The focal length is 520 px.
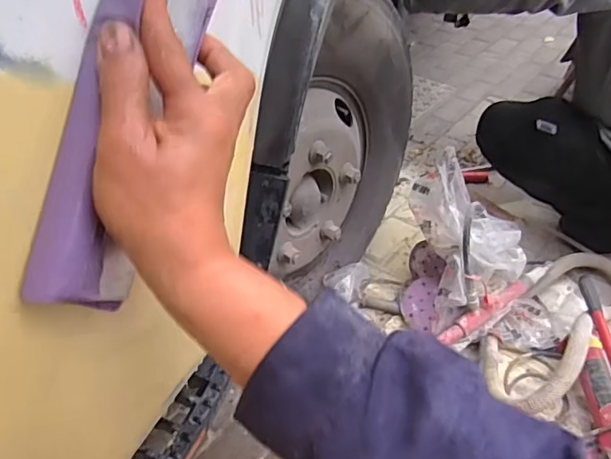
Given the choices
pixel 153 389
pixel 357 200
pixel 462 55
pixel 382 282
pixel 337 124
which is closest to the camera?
pixel 153 389

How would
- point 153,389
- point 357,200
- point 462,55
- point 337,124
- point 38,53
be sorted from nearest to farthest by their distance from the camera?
point 38,53, point 153,389, point 337,124, point 357,200, point 462,55

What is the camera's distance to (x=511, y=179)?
1.37 metres

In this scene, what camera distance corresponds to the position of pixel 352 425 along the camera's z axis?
27.5 centimetres

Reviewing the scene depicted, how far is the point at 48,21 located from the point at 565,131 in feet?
3.92

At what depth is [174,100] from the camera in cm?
29.0

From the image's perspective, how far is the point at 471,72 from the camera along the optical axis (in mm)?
2288

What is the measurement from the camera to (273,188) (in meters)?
0.57

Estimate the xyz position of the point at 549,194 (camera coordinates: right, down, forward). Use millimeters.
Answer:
(622, -89, 1328)

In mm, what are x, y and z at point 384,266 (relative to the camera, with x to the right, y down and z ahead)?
(206, 96, 1368)

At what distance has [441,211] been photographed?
3.730 ft

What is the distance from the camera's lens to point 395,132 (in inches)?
44.09

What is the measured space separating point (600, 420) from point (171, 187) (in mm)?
1012

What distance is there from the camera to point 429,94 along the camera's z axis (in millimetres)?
2097

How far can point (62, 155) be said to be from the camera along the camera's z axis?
29.0 cm

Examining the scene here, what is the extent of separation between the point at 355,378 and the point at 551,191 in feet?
3.98

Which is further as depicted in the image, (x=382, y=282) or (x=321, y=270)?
(x=382, y=282)

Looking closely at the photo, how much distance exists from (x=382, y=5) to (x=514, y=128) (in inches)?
21.94

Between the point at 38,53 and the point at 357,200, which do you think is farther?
the point at 357,200

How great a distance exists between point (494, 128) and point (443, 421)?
1199 millimetres

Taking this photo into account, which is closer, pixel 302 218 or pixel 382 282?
pixel 302 218

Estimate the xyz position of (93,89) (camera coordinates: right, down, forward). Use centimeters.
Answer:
(-11.7, -7.7, 28.7)

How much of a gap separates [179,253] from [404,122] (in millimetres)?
940
